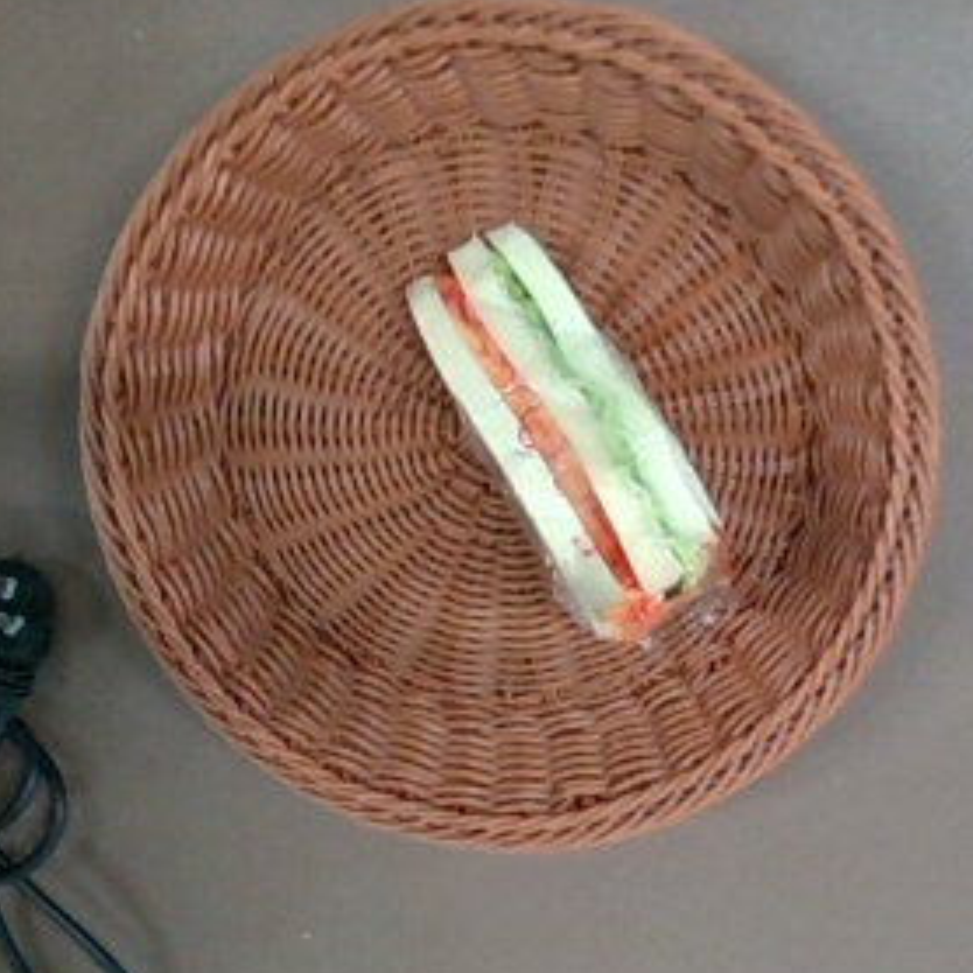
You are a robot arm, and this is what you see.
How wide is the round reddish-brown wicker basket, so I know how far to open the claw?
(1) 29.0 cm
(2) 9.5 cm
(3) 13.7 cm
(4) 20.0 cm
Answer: (1) 29.0 cm
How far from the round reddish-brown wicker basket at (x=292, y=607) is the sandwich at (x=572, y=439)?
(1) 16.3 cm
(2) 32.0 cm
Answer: (1) 16.3 cm
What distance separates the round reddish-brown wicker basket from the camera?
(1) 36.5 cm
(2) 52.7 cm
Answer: (2) 52.7 cm
